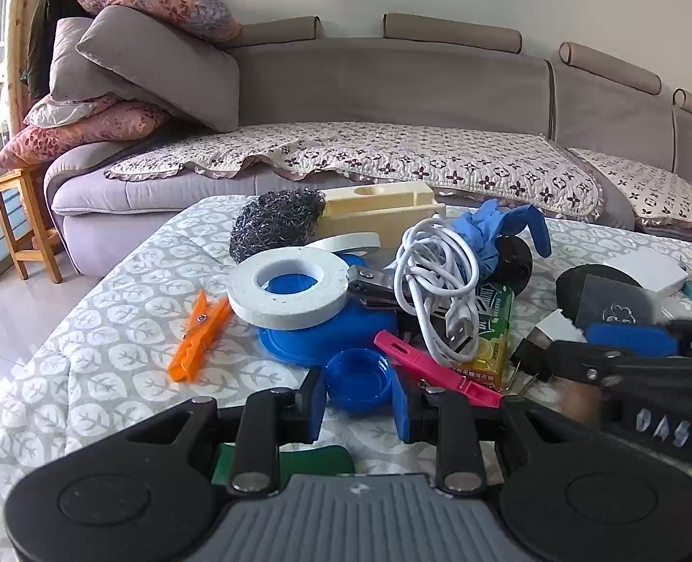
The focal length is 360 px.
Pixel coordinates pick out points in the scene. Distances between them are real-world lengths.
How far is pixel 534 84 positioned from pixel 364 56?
1.772 feet

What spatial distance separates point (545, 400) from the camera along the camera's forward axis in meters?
0.12

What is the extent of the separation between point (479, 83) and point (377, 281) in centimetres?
108.0

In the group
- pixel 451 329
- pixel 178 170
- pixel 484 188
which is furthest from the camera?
pixel 178 170

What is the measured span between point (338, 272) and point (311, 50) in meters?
1.09

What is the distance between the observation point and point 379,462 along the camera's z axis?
10.5 centimetres

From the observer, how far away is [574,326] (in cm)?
13.6

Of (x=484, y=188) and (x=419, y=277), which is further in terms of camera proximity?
(x=484, y=188)

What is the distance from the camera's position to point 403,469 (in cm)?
10.2

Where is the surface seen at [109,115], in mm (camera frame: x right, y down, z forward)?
(-586, -411, 680)

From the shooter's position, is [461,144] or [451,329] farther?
[461,144]

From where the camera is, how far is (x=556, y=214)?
20.85 inches

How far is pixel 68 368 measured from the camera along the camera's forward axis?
131 mm

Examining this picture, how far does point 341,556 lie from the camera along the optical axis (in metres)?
0.04

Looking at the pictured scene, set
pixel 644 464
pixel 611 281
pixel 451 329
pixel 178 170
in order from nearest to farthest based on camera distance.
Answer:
pixel 644 464 < pixel 451 329 < pixel 611 281 < pixel 178 170

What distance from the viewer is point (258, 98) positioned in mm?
1037

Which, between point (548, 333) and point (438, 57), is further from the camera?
point (438, 57)

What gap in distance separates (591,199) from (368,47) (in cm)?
79.9

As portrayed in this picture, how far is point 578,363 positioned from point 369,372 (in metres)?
0.07

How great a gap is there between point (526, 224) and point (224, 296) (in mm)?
169

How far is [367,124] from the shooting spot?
0.94 meters

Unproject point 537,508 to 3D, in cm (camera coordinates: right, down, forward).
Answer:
(3.2, 3.8, 4.5)

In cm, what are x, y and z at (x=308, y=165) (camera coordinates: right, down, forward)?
(-6.3, -19.3, 57.9)
